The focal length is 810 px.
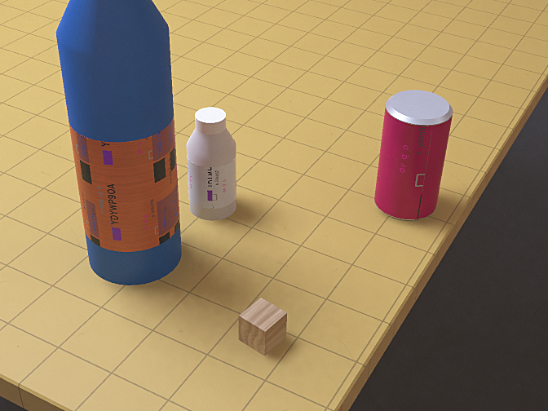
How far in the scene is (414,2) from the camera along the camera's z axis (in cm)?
131.0

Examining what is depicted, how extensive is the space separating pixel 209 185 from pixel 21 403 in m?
0.269

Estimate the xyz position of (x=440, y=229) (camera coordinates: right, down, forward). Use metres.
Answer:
(0.171, 0.025, 0.829)

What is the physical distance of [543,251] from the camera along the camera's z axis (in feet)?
5.780

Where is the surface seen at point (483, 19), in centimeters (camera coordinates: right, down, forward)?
(32.9, -29.2, 126.5)

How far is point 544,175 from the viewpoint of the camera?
200.2 cm

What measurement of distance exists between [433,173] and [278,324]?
0.785 ft

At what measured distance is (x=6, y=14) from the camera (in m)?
1.229

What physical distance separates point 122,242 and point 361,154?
0.335 metres

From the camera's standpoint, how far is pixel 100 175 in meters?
0.681

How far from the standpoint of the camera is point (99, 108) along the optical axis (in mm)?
641

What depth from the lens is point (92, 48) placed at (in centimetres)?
61.3

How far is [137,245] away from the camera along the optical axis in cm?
72.4

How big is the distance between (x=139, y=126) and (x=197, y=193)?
171 millimetres

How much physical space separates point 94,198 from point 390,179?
11.65 inches

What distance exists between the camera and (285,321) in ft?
2.258

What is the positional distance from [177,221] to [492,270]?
111.2 cm

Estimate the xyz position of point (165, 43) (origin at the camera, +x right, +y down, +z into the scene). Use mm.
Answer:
(-86, -128, 642)
